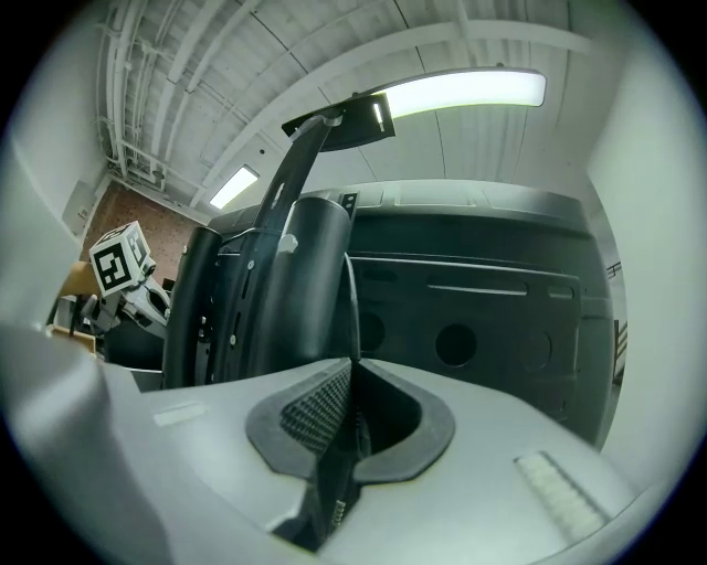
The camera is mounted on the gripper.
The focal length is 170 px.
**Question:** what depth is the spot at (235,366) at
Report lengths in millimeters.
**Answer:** 146 millimeters

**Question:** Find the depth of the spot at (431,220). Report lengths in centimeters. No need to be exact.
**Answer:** 23 centimeters

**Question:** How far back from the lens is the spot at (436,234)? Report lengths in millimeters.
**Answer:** 216 millimeters

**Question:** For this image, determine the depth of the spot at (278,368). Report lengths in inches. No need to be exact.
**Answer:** 4 inches

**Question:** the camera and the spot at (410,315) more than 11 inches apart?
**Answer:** No

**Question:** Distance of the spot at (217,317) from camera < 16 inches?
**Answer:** Yes

